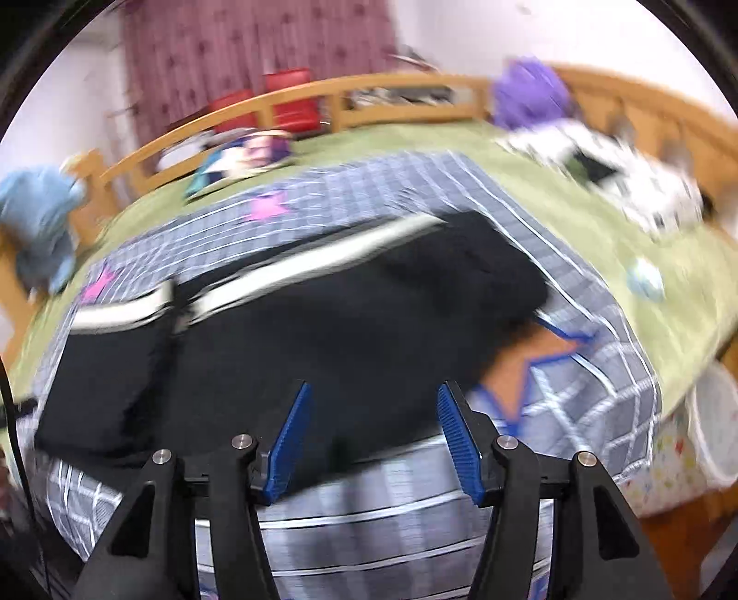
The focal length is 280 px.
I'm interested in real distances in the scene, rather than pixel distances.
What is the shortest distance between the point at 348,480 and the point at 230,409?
10.0cm

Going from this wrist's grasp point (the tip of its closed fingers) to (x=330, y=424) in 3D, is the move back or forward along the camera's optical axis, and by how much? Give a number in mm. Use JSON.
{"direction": "forward", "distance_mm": 35}

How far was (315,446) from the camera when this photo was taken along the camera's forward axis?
0.509ft

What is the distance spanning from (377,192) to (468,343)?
1.171 feet

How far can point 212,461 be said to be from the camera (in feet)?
0.202

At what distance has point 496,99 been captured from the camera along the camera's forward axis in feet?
2.811

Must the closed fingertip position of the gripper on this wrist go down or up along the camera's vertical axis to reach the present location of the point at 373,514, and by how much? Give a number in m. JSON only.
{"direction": "down", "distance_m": 0.083}

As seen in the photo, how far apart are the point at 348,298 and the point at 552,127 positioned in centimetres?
97.8

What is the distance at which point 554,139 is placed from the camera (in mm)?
611

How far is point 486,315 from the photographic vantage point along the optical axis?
0.189m

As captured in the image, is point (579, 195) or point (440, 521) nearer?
point (440, 521)

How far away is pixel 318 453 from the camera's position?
0.500 ft

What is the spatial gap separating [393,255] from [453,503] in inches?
7.99

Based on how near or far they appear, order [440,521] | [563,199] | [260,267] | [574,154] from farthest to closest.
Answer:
1. [574,154]
2. [563,199]
3. [260,267]
4. [440,521]

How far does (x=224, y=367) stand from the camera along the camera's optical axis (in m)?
0.215

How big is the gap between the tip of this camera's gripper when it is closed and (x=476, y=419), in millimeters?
54

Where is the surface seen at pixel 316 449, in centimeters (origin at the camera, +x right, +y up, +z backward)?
(-3.4, -8.0, -15.4)

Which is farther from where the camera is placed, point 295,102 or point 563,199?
point 295,102

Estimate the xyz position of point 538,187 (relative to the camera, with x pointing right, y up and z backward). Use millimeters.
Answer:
(342, 265, -481)

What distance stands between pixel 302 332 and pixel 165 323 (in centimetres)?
15.8

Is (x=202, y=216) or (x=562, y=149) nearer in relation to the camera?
(x=202, y=216)

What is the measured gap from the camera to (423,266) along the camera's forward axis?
0.233 metres

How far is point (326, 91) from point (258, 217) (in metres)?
0.742

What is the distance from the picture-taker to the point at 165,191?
2.617 ft

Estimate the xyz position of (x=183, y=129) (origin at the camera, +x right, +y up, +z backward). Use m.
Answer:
(-0.733, 0.714, -0.737)

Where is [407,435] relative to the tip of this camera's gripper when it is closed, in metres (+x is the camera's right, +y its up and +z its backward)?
(0.020, -0.038, -0.035)

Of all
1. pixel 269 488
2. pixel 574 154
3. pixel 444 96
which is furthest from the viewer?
pixel 444 96
